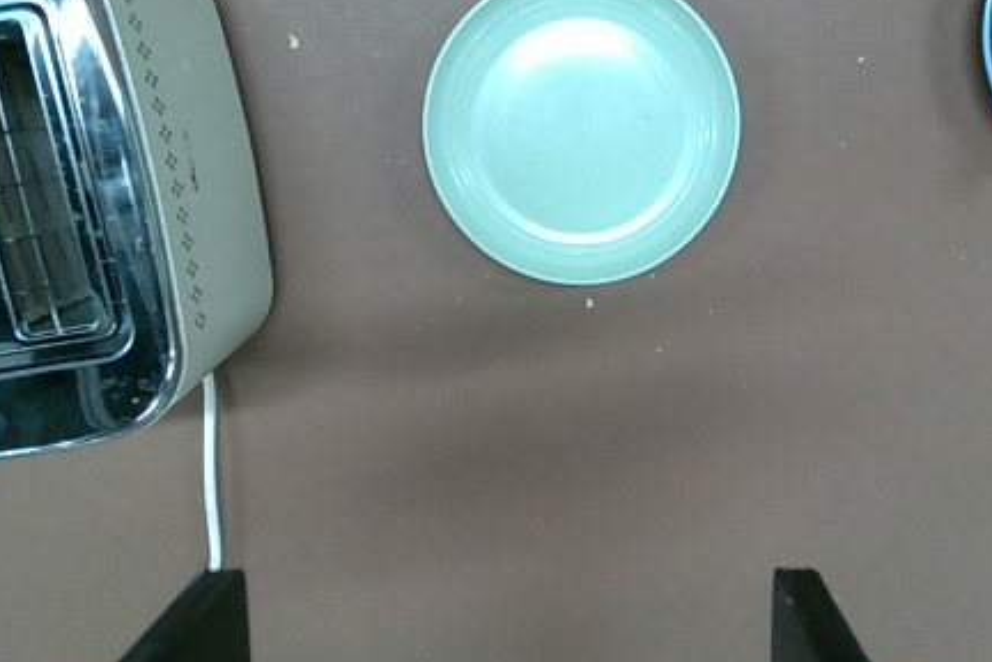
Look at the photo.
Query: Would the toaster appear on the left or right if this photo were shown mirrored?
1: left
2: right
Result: 2
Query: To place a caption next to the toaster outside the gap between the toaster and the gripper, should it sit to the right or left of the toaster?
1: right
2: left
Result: 2
